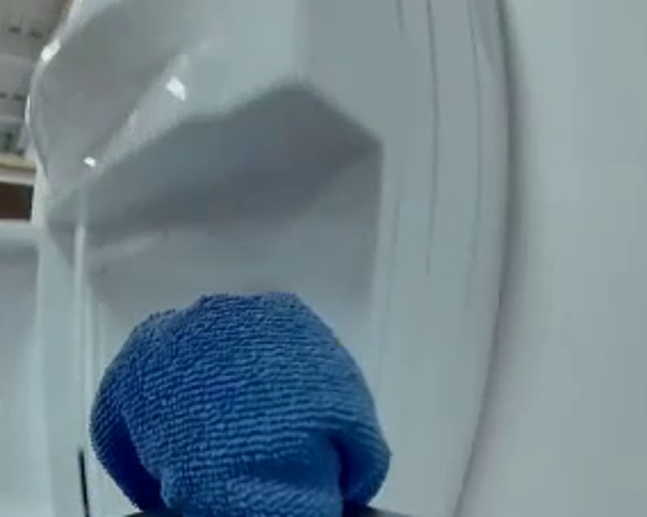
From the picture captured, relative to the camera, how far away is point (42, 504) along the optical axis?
0.755ft

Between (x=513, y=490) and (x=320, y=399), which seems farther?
(x=513, y=490)

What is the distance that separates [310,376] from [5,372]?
354mm

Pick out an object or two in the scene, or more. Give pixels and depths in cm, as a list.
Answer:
- cloth (249,461): 6.7 cm

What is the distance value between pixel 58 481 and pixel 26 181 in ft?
3.918

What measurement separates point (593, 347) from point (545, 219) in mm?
112

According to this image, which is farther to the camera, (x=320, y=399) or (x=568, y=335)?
(x=568, y=335)

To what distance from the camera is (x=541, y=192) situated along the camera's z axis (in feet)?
0.950

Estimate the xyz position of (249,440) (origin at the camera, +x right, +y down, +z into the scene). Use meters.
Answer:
(-0.016, 0.040, 0.068)

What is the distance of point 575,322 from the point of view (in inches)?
10.11

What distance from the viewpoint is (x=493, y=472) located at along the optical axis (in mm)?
268

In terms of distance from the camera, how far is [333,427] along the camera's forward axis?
0.248 feet

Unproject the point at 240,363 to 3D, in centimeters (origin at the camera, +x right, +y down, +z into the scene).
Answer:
(-2.0, 2.5, 7.8)

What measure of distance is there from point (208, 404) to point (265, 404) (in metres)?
0.014

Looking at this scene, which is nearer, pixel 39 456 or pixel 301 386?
pixel 301 386

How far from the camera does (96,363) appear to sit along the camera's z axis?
0.252 metres

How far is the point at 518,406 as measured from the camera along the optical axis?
10.62 inches

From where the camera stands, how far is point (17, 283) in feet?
0.841
